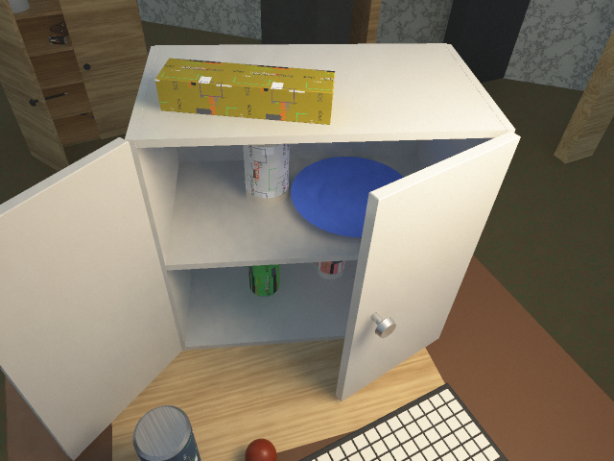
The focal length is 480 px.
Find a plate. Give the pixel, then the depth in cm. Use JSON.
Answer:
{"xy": [339, 192], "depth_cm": 75.3}

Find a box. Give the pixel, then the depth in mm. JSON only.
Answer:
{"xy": [246, 90], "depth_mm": 517}

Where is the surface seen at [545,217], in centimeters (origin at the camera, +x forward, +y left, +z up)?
(204.3, -100.6, 5.5)

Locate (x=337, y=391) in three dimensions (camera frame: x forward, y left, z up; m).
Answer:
(0.720, -0.045, -0.239)

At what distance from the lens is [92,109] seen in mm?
2206

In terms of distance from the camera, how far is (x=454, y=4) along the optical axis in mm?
2569

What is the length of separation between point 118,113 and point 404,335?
2.007 meters

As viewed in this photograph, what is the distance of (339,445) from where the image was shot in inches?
26.27

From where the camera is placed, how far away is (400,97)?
1.930 feet

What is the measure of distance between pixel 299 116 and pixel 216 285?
0.429 metres

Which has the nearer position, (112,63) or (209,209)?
(209,209)

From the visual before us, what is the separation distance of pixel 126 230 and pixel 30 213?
0.124 metres

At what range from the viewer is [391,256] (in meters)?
0.533

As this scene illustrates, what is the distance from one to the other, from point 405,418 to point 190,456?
303mm

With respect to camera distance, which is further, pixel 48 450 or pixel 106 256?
pixel 48 450

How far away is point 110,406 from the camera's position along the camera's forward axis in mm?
671

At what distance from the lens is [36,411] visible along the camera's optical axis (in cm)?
55.0

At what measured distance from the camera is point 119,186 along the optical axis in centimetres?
51.5
